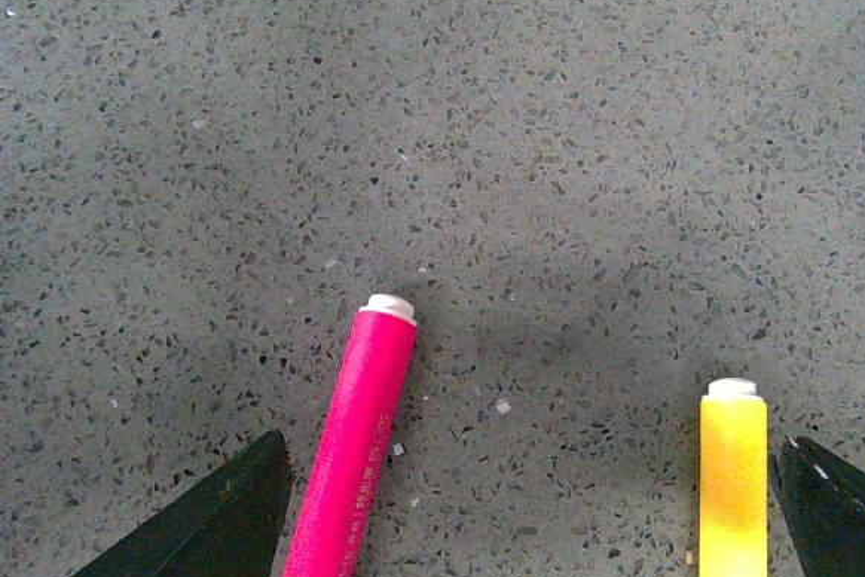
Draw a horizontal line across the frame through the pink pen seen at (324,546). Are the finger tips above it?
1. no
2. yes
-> 2.
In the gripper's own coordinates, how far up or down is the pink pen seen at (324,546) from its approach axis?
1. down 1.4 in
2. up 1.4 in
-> 1.
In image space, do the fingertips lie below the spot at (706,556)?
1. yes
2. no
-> 2.
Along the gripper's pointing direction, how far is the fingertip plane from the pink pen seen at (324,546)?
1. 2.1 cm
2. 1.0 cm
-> 2.
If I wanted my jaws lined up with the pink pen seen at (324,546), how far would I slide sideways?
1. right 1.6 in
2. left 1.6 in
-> 2.
